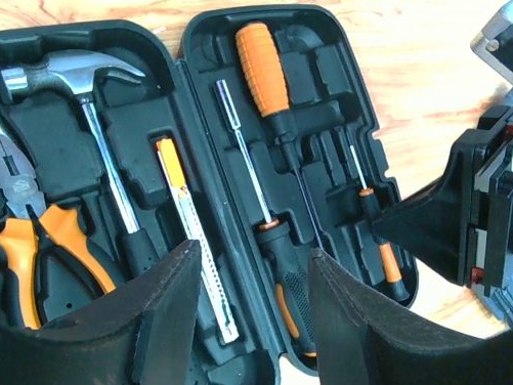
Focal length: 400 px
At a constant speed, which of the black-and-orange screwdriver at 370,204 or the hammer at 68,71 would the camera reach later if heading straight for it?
the black-and-orange screwdriver

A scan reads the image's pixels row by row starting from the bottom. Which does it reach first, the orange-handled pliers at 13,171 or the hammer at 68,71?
the orange-handled pliers

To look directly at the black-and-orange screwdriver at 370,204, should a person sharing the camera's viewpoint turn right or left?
right

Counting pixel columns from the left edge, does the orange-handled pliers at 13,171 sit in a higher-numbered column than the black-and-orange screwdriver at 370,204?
no

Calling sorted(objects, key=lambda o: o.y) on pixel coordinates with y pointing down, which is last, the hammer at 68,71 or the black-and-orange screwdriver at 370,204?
the black-and-orange screwdriver

